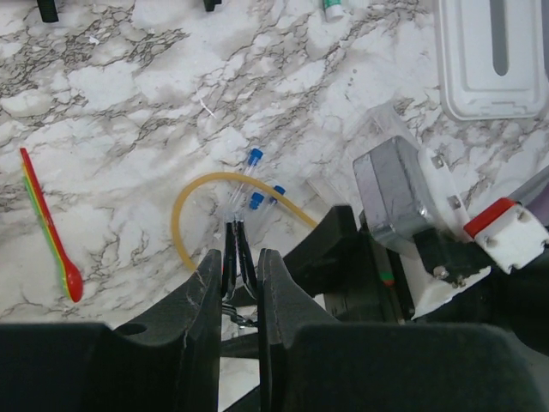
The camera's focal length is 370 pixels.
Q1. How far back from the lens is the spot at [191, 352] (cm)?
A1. 6.1 cm.

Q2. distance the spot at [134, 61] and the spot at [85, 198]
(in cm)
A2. 14.1 cm.

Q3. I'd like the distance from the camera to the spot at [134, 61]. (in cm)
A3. 35.8 cm.

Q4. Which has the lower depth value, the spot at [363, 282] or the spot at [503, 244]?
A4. The spot at [503, 244].

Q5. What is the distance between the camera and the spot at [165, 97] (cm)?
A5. 37.1 cm.

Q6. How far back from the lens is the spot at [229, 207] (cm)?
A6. 40.2 cm.

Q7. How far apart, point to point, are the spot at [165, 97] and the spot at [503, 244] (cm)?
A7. 32.4 cm.

